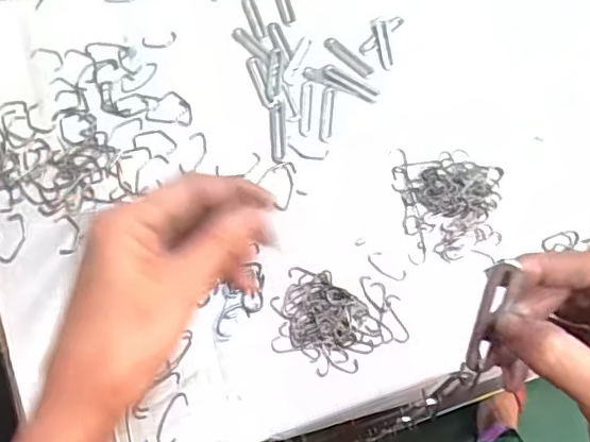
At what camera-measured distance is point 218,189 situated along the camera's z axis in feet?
0.905

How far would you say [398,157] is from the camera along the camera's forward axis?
51.3cm

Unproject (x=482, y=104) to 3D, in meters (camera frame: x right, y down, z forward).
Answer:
(0.165, -0.102, 0.534)

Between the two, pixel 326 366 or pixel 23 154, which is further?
pixel 23 154

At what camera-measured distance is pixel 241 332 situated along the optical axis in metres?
0.447

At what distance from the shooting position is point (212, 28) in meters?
0.577

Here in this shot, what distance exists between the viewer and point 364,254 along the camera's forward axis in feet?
1.559

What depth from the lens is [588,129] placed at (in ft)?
1.716

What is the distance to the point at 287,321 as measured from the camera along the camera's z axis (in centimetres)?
44.9

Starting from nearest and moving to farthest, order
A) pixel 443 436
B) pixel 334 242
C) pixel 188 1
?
pixel 334 242, pixel 188 1, pixel 443 436

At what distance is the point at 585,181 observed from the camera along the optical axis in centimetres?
50.8

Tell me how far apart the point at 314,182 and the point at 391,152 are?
72 mm

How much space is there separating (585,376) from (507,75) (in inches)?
15.32

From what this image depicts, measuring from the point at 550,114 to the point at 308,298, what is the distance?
270 millimetres

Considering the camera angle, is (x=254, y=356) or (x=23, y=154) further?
(x=23, y=154)

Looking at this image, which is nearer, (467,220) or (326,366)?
(326,366)

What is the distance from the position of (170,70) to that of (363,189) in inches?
8.20

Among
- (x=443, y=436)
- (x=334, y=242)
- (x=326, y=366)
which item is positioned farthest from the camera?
(x=443, y=436)

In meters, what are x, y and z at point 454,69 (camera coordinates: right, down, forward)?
(0.145, -0.138, 0.552)

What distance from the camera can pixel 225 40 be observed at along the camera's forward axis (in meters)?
0.572

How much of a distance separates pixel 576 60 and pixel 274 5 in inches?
11.35

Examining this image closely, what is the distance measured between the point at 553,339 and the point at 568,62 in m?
0.412

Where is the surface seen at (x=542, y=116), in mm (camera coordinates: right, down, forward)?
(216, -91, 528)
